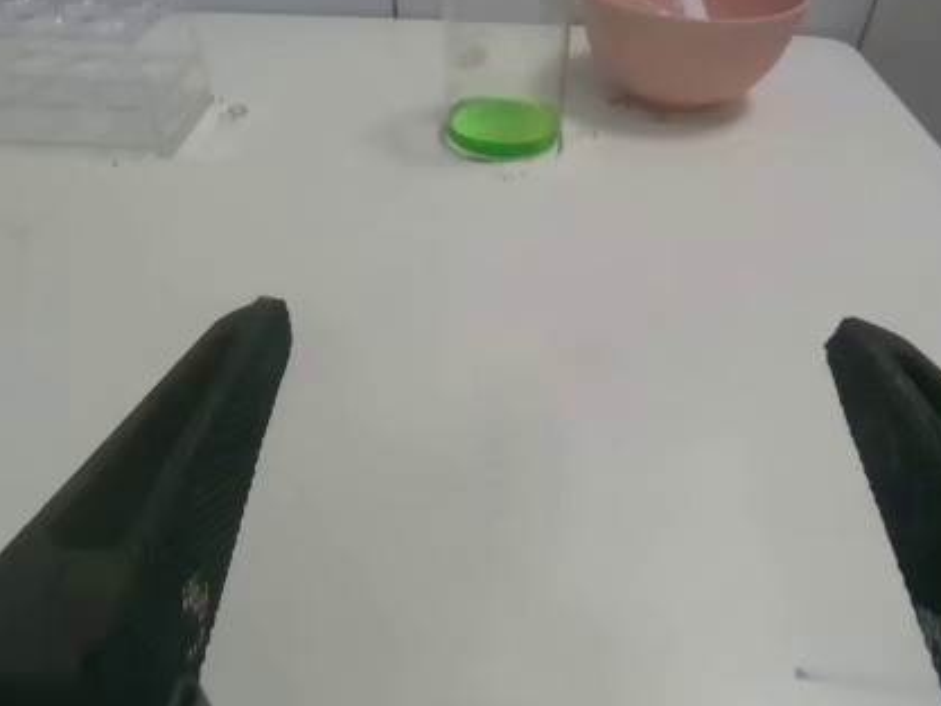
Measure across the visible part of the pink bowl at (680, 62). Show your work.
Physical size: about 12.8 cm
Edges: (585, 26), (790, 37)
Apparent size = sqrt((790 - 585)^2 + (37 - 26)^2) = 205 px
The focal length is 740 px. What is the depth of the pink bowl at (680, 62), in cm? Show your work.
Depth = focal length * physical size / apparent size = 740 * 12.8 / 205 = 46.2 cm
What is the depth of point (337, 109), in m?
0.49
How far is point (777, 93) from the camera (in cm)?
53.5
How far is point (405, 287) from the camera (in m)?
0.35
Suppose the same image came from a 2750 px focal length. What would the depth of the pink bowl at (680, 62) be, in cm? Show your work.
Depth = focal length * physical size / apparent size = 2750 * 12.8 / 205 = 171.7 cm
